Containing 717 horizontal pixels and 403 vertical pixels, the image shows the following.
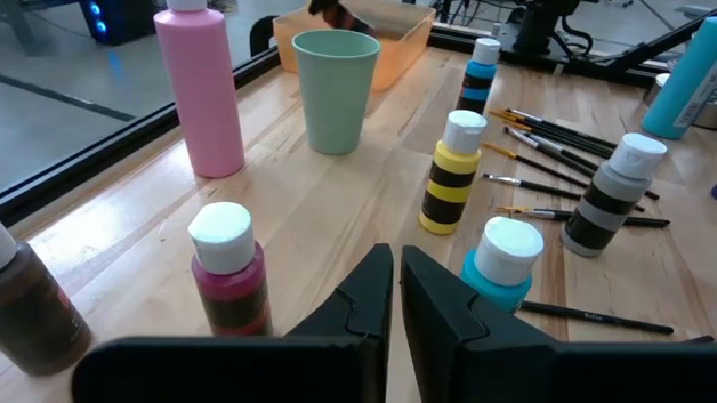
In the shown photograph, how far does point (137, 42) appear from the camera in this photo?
3170mm

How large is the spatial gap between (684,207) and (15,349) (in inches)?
21.64

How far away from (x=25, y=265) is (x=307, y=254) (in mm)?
158

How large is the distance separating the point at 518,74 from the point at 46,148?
2.286m

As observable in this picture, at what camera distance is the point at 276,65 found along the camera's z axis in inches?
23.52

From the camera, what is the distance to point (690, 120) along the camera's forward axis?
469 millimetres

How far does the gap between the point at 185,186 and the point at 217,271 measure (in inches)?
7.33

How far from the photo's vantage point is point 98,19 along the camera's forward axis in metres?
2.927

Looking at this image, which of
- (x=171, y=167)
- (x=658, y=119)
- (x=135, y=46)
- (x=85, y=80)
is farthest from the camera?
(x=135, y=46)

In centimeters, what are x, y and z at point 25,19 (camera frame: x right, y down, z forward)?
(-258.9, -141.2, 290.5)

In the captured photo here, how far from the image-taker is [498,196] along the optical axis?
0.361 m

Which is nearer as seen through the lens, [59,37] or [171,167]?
[171,167]

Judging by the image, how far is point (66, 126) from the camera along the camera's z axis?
2.098m

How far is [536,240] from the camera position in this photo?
176mm

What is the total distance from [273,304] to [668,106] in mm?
544

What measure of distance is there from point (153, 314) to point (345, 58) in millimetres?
244

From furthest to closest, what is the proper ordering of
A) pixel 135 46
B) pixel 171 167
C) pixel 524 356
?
1. pixel 135 46
2. pixel 171 167
3. pixel 524 356

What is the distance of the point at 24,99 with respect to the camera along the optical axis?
7.532 ft

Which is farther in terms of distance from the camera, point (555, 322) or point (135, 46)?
point (135, 46)

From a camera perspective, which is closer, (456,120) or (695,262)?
(456,120)

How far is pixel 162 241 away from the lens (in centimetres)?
28.0

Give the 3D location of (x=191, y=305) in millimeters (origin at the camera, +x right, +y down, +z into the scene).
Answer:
(-108, 67, 239)

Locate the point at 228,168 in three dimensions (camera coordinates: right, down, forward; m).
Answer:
(-0.122, -0.031, 0.351)
